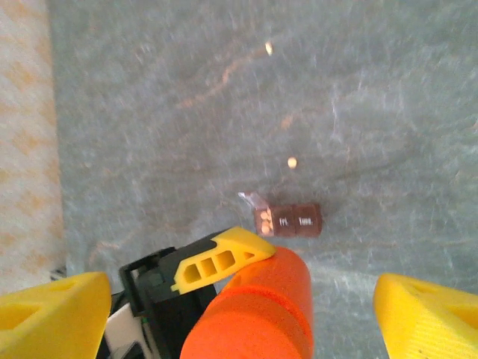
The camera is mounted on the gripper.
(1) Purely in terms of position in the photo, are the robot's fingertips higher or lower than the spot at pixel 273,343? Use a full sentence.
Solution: The robot's fingertips are higher in the photo.
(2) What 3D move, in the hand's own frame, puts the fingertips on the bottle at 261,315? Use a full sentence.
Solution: In the gripper's frame, the offset from the fingertips to the bottle at 261,315 is 0.7 centimeters right, 2.0 centimeters down and 0.5 centimeters forward.
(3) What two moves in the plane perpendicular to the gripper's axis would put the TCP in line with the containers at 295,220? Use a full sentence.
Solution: The in-plane displacement from the gripper axis to the containers at 295,220 amounts to 6.5 centimeters right and 13.1 centimeters down.
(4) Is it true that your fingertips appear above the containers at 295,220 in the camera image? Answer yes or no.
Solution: No.
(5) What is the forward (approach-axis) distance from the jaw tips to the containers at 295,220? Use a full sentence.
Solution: Only counting the approach direction, the containers at 295,220 is forward of the fingertip plane by 22.9 centimeters.
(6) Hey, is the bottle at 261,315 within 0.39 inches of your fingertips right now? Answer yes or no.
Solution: no
